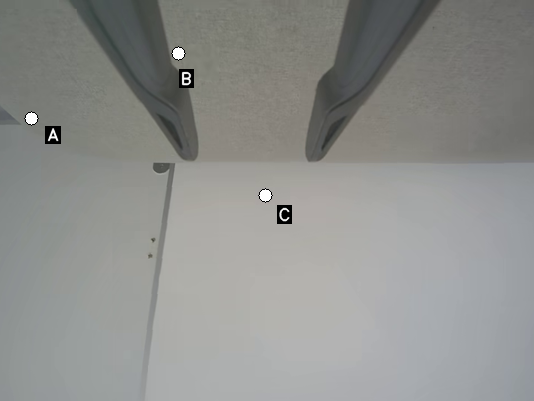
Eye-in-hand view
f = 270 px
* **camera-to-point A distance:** 33 centimeters.
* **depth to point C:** 64 centimeters.
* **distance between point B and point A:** 25 centimeters.
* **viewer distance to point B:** 24 centimeters.
